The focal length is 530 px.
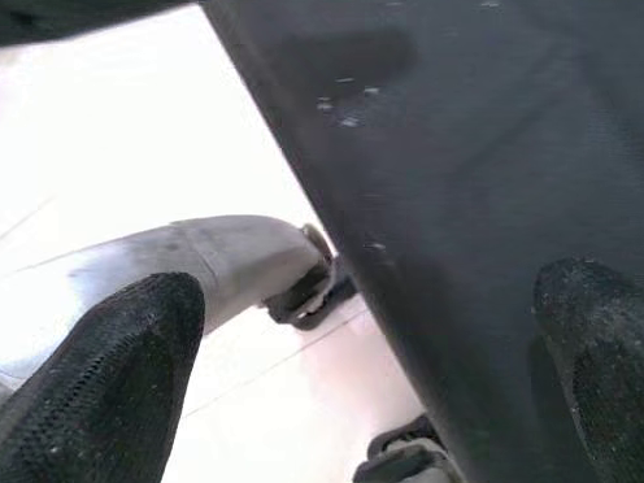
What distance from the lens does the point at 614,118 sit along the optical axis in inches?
5.08

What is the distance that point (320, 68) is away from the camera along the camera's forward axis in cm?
15.4

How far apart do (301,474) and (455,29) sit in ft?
2.47

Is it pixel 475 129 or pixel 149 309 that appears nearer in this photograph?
pixel 149 309

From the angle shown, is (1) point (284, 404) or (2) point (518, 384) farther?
(1) point (284, 404)

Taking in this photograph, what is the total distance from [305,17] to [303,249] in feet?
1.18

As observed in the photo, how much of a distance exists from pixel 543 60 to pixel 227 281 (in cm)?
28.9

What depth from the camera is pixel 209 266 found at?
1.212ft

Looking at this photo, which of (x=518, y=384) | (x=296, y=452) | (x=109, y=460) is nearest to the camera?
(x=109, y=460)

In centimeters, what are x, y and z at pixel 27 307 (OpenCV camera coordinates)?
(-15.5, 3.4, 27.6)

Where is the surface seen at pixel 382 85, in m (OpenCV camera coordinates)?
(0.017, -0.045, 0.149)

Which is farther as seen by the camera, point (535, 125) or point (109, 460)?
point (535, 125)

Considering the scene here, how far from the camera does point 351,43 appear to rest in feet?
0.50

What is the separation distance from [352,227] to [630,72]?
3.20 inches

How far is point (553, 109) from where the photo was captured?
0.13m

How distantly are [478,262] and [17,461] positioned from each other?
0.11 m

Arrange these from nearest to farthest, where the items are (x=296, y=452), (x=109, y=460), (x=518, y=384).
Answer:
(x=109, y=460) < (x=518, y=384) < (x=296, y=452)

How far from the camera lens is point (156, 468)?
80 millimetres

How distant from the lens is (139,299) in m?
0.08

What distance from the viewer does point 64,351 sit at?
71 mm

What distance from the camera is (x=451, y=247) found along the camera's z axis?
0.14 metres

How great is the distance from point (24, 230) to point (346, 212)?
1067 millimetres

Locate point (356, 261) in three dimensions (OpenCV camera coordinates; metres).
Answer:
(0.009, 0.006, 0.148)
